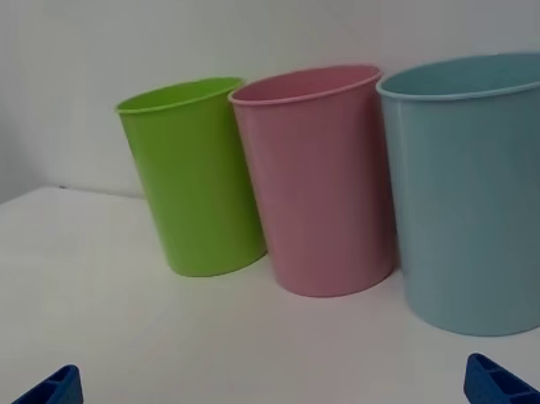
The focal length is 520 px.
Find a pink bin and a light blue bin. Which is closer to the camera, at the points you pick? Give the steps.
Pink bin: pixel (318, 169), depth ≈ 50.5 cm
Light blue bin: pixel (479, 176), depth ≈ 39.9 cm
Comparison: 39.9 < 50.5
Answer: light blue bin
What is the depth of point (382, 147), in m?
0.53
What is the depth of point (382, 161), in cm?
53.4
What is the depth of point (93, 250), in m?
0.80
